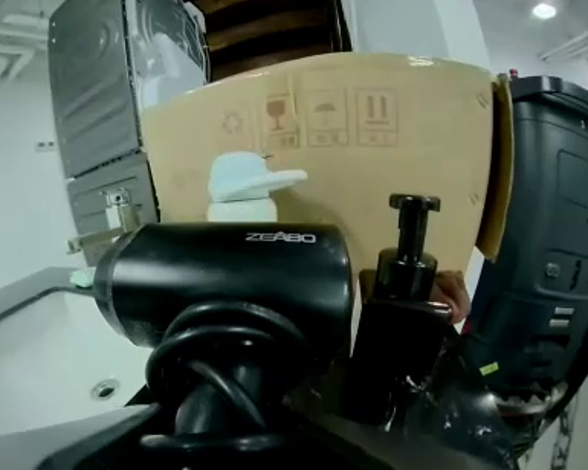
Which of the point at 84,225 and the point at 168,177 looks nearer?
the point at 168,177

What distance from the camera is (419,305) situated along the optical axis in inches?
6.41

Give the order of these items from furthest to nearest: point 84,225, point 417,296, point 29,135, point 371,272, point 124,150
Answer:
point 29,135 > point 84,225 > point 124,150 > point 371,272 > point 417,296

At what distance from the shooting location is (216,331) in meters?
0.066

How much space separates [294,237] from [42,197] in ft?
8.855

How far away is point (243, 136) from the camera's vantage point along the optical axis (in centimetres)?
30.9

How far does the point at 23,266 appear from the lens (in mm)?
1159

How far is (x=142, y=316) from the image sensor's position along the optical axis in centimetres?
7.6

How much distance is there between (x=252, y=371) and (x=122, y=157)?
83.4 cm

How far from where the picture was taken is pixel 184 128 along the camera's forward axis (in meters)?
0.319

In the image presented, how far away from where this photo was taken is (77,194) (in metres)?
0.698

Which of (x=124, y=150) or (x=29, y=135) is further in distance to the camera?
(x=29, y=135)

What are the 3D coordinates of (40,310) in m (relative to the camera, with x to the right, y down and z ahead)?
(-0.534, 0.136, 0.283)

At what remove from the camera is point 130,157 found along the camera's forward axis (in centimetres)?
62.5

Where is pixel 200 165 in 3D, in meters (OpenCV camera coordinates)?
(-0.133, -0.110, 0.331)

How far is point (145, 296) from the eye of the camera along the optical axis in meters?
0.076

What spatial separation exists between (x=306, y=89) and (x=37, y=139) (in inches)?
106.63

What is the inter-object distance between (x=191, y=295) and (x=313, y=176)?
10.34 inches

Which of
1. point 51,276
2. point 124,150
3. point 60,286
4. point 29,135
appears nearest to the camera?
point 60,286

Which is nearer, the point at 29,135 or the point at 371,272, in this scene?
the point at 371,272

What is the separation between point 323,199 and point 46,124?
282.5 centimetres

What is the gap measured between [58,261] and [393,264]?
2743 mm

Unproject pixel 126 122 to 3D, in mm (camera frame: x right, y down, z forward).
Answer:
(-497, -392, 600)
